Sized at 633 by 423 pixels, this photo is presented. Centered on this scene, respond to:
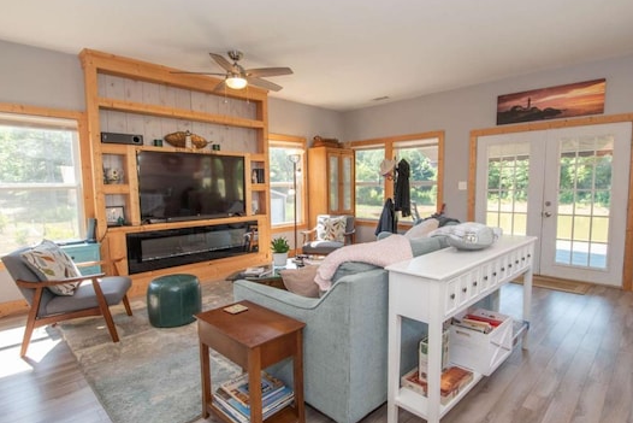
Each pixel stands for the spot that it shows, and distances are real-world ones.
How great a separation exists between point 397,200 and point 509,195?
5.04 ft

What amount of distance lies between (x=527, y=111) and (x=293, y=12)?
3.46m

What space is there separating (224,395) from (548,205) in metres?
4.44

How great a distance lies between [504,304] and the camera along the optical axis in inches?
138

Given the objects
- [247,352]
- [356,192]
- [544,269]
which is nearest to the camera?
[247,352]

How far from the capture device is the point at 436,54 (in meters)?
3.72

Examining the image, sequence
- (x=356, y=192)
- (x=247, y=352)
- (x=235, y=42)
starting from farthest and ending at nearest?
1. (x=356, y=192)
2. (x=235, y=42)
3. (x=247, y=352)

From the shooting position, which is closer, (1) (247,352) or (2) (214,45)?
(1) (247,352)

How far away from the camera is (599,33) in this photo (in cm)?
316

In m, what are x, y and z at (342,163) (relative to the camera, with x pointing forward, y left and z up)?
(6.34, -0.50, 0.91)

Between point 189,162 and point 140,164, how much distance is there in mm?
592

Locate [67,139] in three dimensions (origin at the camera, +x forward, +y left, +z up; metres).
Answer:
(3.79, 2.74, 0.80)

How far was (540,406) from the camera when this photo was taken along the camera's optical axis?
1943 millimetres

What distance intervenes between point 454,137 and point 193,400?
15.7 ft

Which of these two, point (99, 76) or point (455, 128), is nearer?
point (99, 76)

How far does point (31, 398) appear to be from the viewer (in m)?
2.13

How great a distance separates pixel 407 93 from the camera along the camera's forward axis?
5328 mm

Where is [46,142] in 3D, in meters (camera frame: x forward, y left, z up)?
(3.68, 2.88, 0.74)

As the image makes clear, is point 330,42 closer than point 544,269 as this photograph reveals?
Yes

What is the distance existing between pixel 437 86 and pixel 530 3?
7.71ft

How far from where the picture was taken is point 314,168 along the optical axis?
6.03 metres

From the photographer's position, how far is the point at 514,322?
7.97ft

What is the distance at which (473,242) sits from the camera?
1953mm
